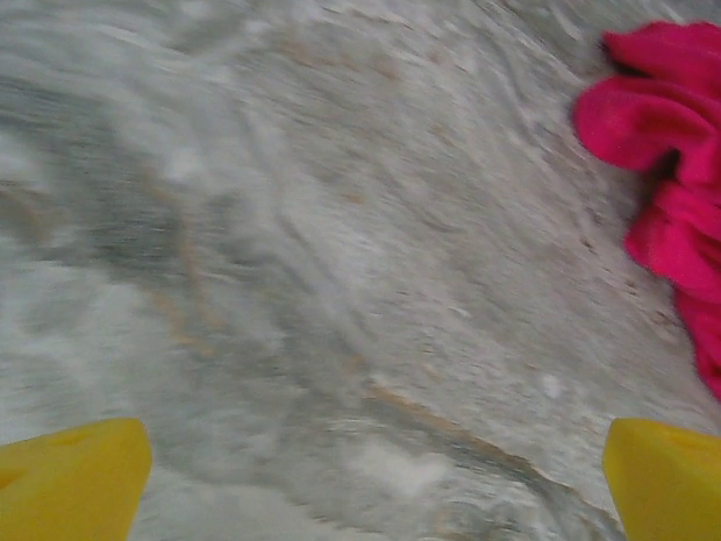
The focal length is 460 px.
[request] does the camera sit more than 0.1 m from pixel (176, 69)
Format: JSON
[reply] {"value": true}
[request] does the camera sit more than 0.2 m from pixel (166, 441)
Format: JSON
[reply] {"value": false}
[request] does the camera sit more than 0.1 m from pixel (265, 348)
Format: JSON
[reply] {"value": true}
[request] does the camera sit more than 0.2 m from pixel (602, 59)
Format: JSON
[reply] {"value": true}
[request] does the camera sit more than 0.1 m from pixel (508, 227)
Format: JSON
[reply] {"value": true}
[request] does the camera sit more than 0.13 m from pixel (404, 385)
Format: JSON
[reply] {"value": true}
